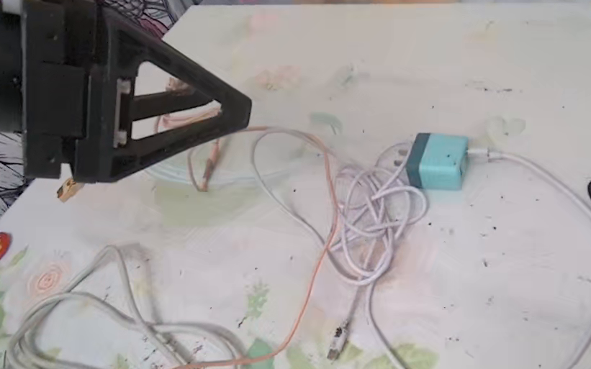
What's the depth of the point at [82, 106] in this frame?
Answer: 210 mm
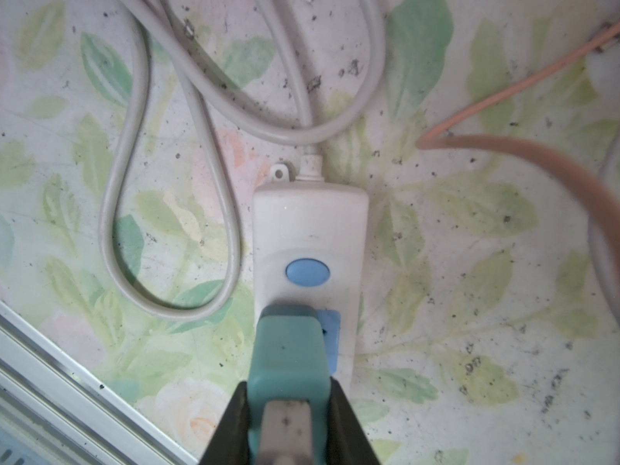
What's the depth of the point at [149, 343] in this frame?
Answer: 156 mm
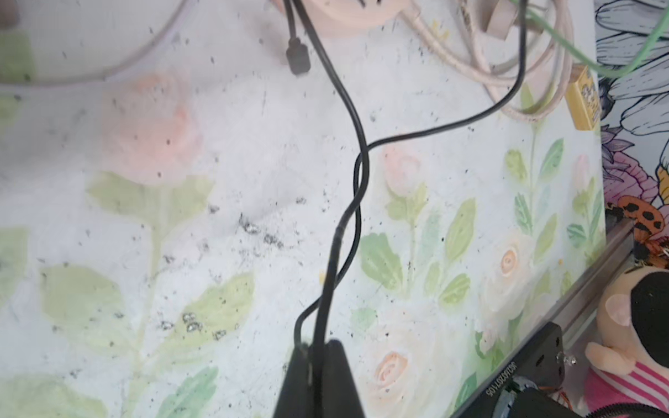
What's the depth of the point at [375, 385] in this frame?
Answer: 281 mm
